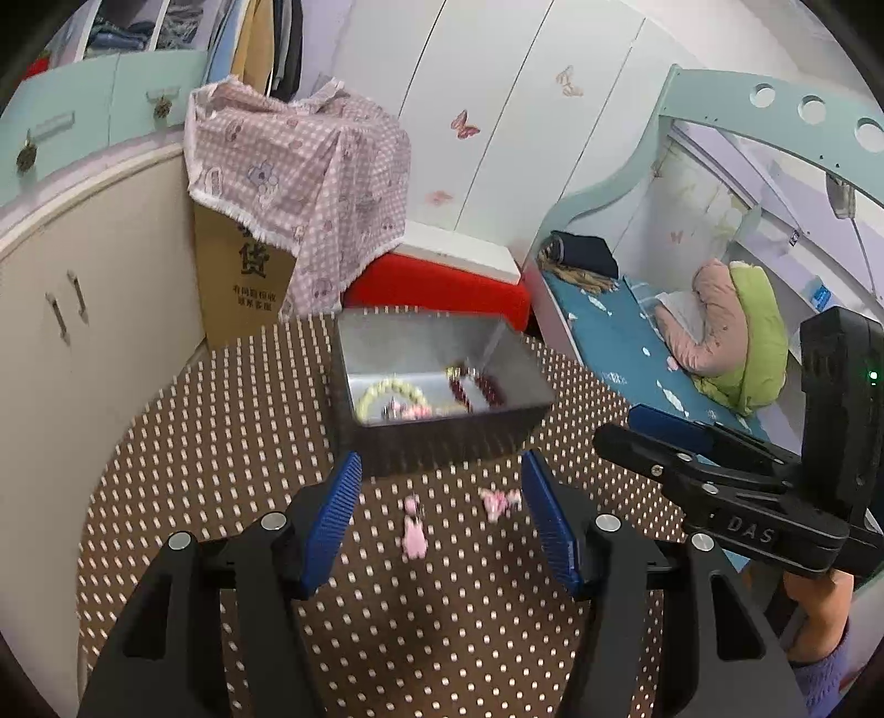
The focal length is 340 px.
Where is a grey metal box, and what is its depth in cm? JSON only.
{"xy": [435, 424], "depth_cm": 19.5}
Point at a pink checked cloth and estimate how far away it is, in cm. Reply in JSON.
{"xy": [297, 181], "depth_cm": 63.6}
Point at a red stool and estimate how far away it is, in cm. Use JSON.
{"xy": [435, 286], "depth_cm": 132.7}
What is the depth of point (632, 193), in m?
1.31
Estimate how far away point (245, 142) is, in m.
0.58
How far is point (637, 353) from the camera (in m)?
1.13
